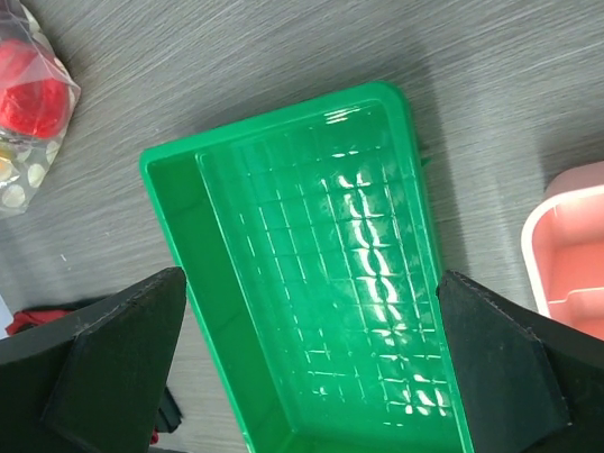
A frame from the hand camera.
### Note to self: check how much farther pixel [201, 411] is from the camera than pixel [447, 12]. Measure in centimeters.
~32 cm.

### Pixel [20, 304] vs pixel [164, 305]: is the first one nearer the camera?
No.

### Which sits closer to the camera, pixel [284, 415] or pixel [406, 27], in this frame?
Pixel [406, 27].

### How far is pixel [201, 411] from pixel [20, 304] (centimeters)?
~38 cm.

